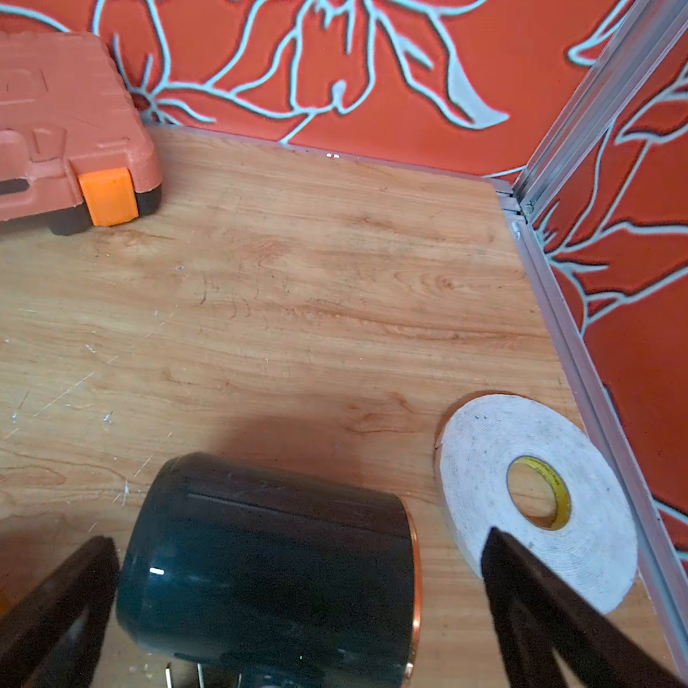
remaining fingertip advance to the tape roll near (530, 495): 11.9 cm.
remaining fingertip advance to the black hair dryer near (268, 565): 3.0 cm.
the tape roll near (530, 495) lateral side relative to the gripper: Right.
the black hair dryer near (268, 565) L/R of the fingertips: Left.
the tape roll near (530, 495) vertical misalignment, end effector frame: Down by 10.9 cm.
